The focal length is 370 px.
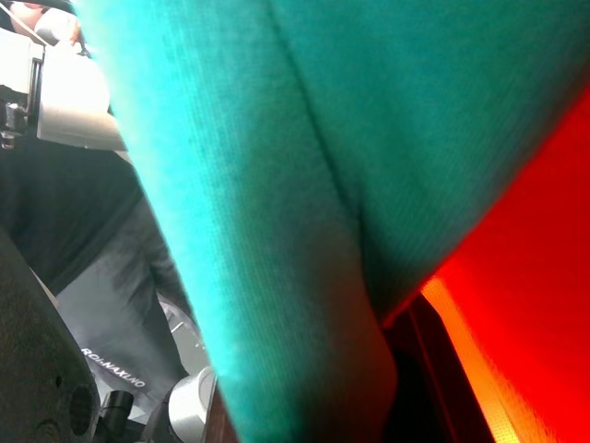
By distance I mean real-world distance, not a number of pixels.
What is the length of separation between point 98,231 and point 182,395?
1.267ft

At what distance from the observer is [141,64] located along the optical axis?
6.1 centimetres

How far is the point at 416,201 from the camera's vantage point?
0.057m

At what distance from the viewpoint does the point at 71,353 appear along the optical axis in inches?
8.17

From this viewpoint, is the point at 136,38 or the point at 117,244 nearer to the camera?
the point at 136,38

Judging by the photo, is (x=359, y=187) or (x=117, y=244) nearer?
(x=359, y=187)

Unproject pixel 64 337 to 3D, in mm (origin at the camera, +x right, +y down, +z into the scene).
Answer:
(-129, 66, 206)

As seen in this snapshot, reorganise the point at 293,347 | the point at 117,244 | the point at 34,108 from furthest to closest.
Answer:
the point at 117,244
the point at 34,108
the point at 293,347

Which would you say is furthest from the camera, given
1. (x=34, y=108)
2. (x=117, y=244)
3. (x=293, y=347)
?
(x=117, y=244)

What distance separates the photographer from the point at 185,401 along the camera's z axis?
1.211 ft

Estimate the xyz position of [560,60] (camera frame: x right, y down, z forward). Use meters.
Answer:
(0.045, -0.027, 0.060)

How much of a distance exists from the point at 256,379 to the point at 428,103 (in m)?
0.051

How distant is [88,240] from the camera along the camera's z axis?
0.630m

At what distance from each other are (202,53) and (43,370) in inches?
7.88

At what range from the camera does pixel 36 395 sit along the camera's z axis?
17.7 cm

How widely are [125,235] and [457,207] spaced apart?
711 mm

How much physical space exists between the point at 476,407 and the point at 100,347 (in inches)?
28.83

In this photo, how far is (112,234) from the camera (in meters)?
0.661

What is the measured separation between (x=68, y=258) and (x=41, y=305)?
0.483 metres

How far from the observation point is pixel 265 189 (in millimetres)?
57

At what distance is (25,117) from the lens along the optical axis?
0.802 feet

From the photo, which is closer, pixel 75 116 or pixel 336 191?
pixel 336 191

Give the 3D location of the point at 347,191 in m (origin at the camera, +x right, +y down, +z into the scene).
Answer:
(0.009, -0.005, 0.058)
